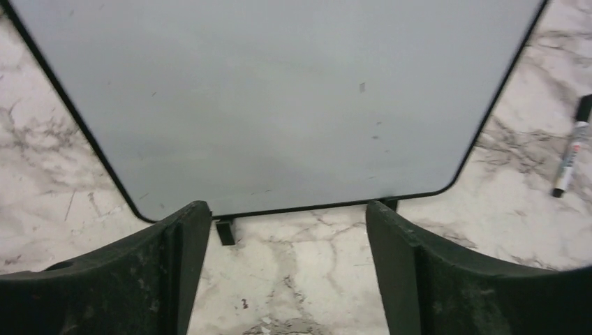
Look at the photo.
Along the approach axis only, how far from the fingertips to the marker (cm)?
12.6 cm

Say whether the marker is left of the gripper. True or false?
false

